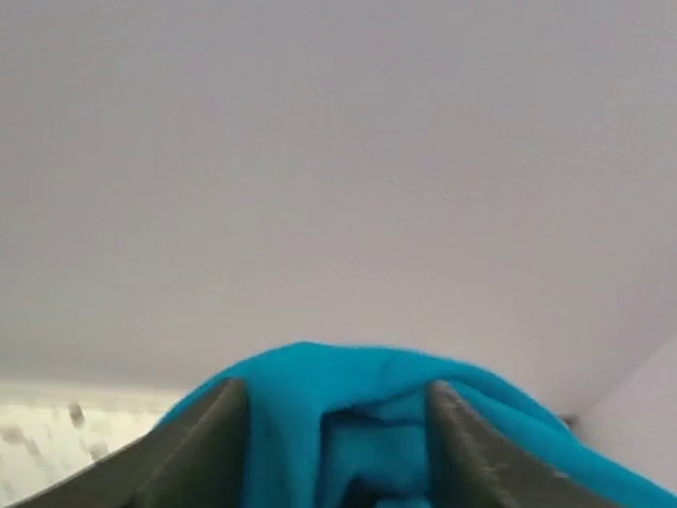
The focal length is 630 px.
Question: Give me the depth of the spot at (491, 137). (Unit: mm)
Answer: around 554 mm

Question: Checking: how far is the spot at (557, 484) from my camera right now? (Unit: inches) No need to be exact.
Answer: around 3 in

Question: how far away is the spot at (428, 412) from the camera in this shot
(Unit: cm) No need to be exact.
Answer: around 13 cm

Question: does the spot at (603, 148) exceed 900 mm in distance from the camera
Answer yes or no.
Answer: no

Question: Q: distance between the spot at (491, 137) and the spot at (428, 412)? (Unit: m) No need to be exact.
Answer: around 0.46 m

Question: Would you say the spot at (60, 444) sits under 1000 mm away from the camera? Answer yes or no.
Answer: yes

